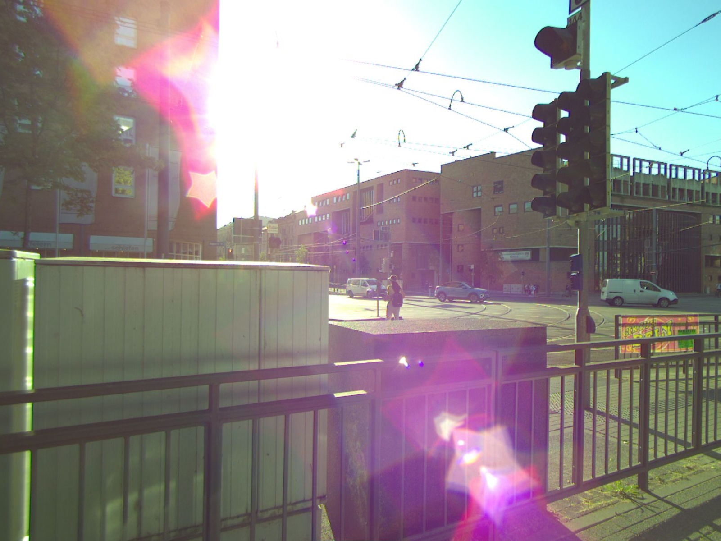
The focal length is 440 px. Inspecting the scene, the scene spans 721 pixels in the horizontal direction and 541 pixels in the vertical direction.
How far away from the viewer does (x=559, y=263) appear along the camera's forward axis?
6215cm

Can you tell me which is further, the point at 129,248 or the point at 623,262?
the point at 623,262

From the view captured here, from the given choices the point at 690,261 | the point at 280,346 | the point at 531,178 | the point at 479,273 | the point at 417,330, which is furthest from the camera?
the point at 690,261

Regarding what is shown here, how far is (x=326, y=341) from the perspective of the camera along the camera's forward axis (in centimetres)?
1090

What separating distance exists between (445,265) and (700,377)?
62438 millimetres

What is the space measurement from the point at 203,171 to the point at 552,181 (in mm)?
25676

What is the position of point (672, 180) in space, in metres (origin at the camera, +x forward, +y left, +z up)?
(71.66, -50.55, 14.08)

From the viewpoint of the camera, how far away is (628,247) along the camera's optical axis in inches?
2552

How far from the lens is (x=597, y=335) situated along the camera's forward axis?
40.4 ft

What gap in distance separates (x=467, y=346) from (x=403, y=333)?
2.50m

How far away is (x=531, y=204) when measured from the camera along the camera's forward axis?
533 centimetres

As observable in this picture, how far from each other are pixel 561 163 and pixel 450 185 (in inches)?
2856

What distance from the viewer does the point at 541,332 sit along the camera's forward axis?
12.9 m

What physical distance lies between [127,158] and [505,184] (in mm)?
61882

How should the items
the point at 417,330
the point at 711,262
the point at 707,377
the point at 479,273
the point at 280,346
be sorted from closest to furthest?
the point at 707,377 < the point at 280,346 < the point at 417,330 < the point at 479,273 < the point at 711,262

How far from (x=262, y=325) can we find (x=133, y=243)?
15.4 metres

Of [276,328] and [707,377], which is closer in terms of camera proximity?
[707,377]

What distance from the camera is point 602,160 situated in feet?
14.9

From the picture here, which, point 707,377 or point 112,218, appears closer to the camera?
point 707,377

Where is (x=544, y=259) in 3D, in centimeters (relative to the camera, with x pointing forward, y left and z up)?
(5564, -2307, 139)

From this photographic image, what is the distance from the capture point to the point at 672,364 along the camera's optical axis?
26.3 ft

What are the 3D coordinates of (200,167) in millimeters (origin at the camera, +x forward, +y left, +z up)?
(27392, 9833, 6065)

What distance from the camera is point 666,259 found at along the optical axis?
217 feet
